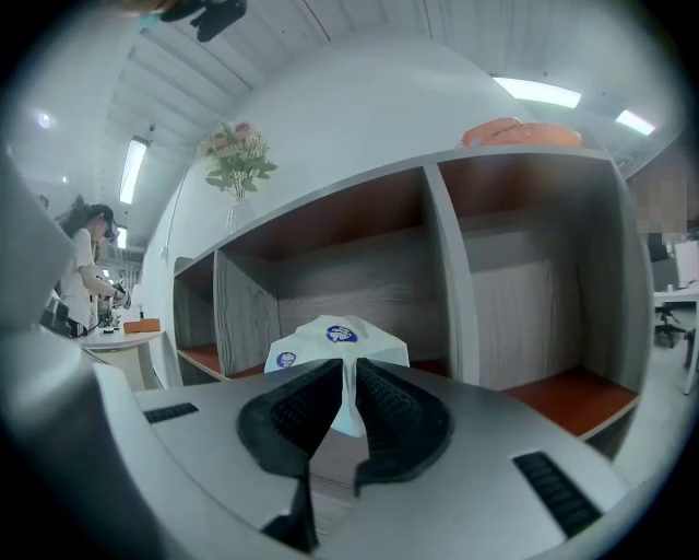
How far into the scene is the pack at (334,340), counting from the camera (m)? 0.127 m
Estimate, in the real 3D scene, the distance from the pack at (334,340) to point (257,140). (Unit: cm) 42.4 cm
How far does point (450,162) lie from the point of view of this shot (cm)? 10.5 cm
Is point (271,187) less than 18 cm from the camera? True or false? False
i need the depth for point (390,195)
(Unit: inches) 6.1 in
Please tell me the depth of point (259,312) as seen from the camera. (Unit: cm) 27.9 cm
